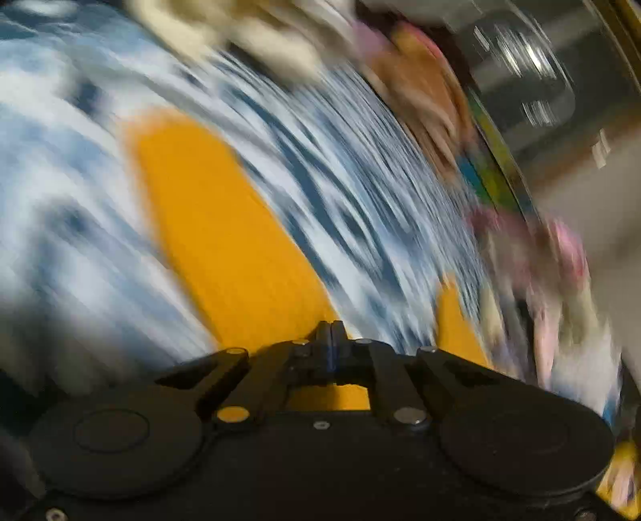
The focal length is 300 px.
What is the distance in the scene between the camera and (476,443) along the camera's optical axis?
1.84 inches

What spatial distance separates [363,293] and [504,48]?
1.84 metres

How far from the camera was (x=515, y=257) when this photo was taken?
91.4 cm

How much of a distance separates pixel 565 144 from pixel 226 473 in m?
2.16

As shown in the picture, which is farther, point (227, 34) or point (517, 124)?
point (517, 124)

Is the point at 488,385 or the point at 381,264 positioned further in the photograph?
the point at 381,264

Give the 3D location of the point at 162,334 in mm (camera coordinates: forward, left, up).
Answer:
(104, 64, -30)

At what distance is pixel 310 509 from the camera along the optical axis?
36 millimetres

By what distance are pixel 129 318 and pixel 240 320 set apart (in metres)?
0.05

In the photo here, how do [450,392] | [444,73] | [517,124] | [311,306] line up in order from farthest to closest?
[517,124] > [444,73] > [311,306] > [450,392]

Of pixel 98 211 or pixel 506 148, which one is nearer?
pixel 98 211

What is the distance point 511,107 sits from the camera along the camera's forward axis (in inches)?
51.51

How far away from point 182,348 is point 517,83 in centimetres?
192.9

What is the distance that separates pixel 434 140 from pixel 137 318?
1.11 metres

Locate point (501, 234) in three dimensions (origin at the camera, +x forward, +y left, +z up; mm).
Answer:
(1019, -695, 94)

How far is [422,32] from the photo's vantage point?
0.87 m

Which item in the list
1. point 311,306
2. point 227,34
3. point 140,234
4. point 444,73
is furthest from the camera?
point 444,73

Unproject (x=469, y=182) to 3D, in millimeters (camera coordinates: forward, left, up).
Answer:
(1599, -876, 456)

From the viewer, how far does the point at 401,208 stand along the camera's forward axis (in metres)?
0.44

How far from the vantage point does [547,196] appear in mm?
1455

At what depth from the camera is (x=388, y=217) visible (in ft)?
1.22

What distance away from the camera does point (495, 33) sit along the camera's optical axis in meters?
1.13

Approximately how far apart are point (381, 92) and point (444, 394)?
41.25 inches
